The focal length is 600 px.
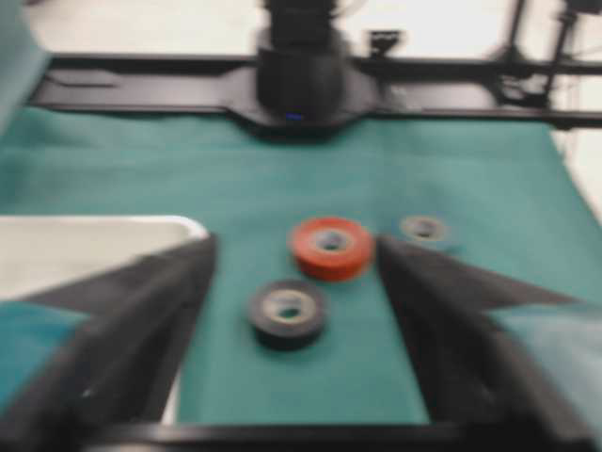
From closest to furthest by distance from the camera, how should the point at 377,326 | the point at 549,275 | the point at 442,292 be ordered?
the point at 442,292 → the point at 377,326 → the point at 549,275

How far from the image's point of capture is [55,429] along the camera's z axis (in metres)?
0.084

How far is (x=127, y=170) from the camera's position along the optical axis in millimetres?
691

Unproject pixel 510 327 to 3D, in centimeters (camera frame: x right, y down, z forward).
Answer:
(3.4, 1.7, 9.4)

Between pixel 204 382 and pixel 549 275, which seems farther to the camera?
pixel 549 275

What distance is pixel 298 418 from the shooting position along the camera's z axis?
0.436 metres

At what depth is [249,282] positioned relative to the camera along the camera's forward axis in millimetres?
548

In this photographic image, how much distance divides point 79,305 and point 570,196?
66.5 cm

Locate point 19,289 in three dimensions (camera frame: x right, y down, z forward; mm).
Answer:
(-245, 61, 534)

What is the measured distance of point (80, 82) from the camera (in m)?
0.863

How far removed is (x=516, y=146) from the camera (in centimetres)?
75.0

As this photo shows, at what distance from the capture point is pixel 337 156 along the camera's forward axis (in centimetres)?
72.3

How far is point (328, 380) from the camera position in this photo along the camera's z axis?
463 millimetres

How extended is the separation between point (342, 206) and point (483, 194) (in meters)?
0.161

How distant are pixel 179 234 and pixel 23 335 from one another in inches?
18.34

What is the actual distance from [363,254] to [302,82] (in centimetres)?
28.6

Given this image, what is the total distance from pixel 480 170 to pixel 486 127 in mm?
111

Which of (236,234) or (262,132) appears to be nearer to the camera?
(236,234)

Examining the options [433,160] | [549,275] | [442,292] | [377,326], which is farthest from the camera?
[433,160]

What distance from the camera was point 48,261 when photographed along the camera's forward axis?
56.0cm

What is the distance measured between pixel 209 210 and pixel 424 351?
20.28 inches

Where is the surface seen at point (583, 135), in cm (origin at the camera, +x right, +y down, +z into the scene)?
(39.5, -11.7, 80.9)

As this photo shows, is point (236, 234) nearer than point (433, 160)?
Yes
